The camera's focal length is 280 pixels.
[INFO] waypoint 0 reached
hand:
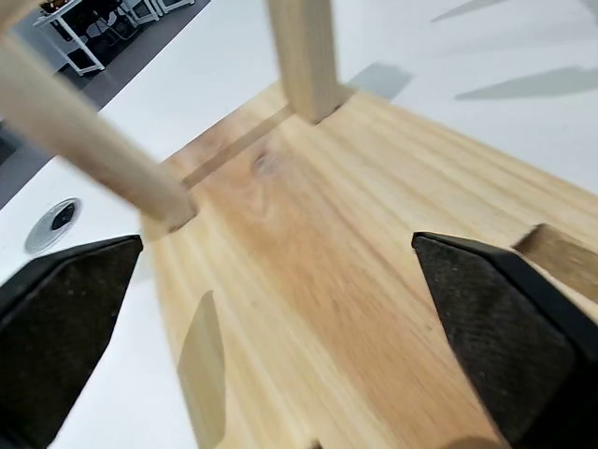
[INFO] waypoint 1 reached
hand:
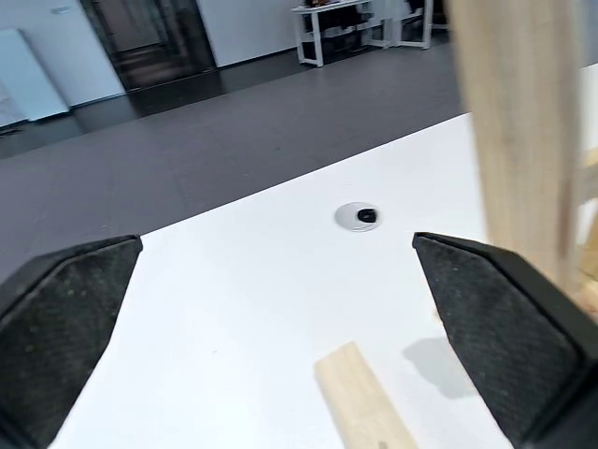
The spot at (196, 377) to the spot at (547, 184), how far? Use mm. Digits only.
262

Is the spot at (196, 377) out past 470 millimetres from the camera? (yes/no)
no

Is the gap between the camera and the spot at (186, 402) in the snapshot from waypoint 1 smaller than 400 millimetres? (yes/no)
yes

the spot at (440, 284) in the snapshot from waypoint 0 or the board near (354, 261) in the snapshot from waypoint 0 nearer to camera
spot at (440, 284) in the snapshot from waypoint 0

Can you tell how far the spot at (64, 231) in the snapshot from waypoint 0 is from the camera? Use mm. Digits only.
240

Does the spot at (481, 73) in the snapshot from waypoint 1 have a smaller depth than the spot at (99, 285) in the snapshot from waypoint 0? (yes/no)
no

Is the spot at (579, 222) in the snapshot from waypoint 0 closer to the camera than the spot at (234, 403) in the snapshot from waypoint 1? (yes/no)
yes

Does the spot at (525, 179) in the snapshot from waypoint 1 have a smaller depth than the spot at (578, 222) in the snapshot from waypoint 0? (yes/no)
no

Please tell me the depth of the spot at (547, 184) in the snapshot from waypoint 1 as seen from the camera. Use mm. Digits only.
115

